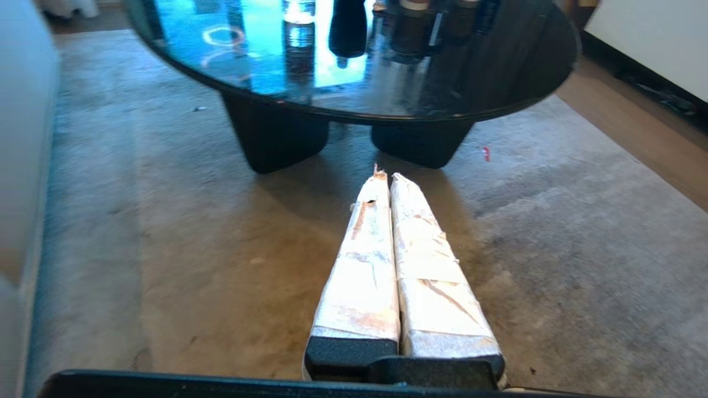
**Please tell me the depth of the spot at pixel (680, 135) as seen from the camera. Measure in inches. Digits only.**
53.4

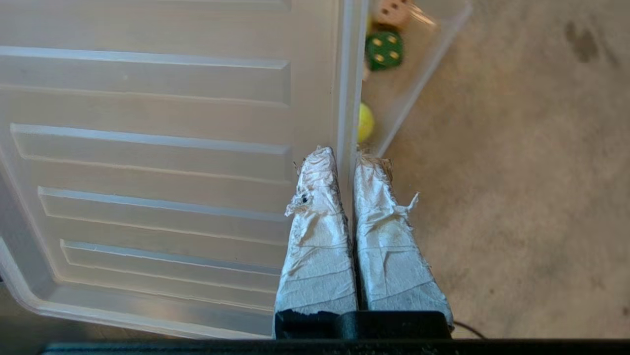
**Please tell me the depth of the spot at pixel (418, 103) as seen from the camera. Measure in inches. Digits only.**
20.6

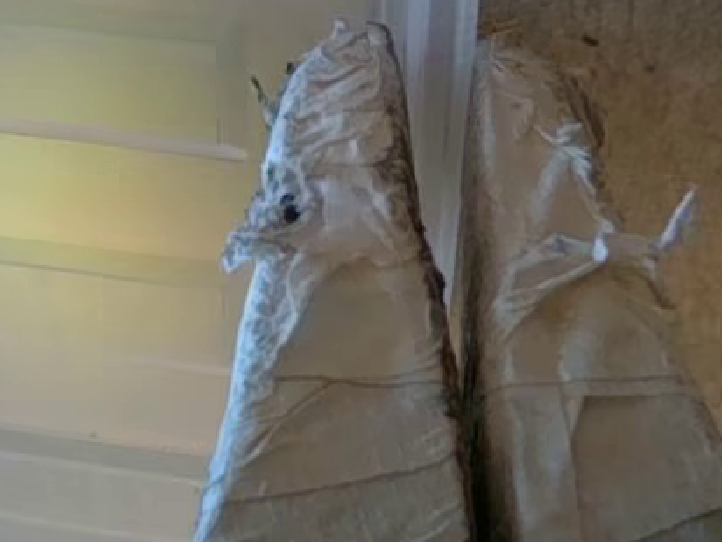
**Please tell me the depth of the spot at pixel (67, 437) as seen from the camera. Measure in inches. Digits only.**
10.5

